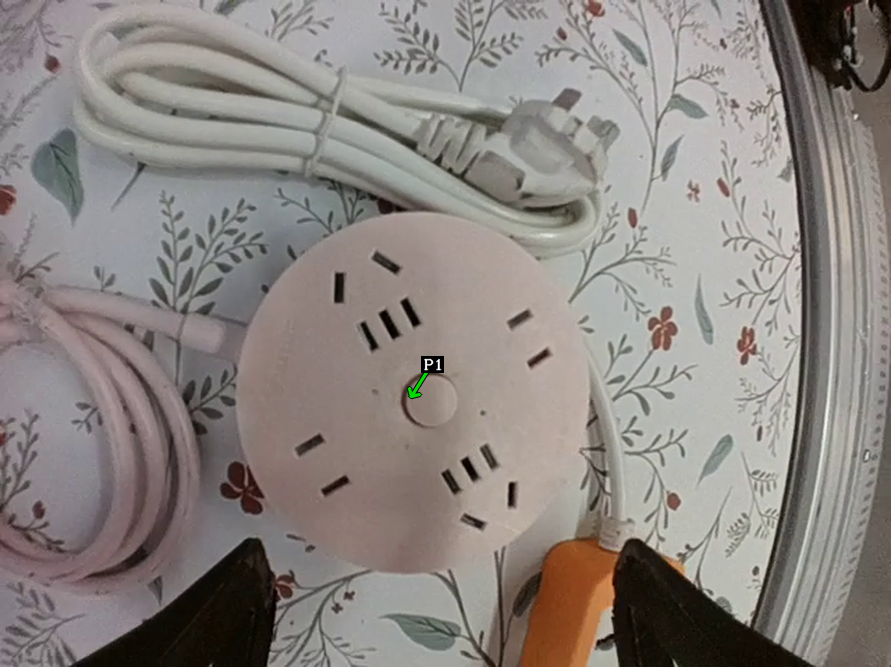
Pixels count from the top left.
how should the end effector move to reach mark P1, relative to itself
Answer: left by 0.8 centimeters, up by 2.0 centimeters, forward by 4.0 centimeters
